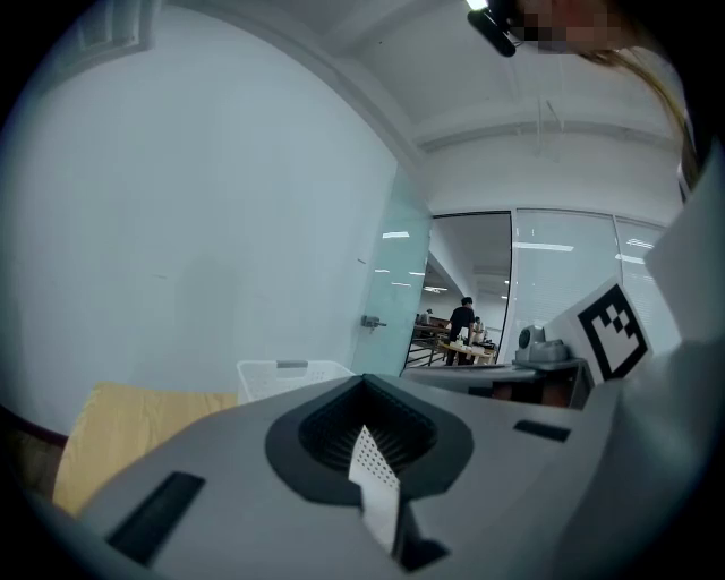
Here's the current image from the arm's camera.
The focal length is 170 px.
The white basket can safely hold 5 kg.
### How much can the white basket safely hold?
5 kg

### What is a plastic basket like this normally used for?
Holding or carrying items

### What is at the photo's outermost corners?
Dark vignetting

### Need to know if the spot at 227,372 is further from the camera than the spot at 389,282. Write 1 for yes and 0 for no.
0

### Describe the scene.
A grey gripper with a dark recess fills the foreground of a room with pale walls. A white basket and a wooden surface sit beyond it, and a black-and-white square marker is on the right. Through an open doorway beside glass panels, a person in dark clothes stands near a table.

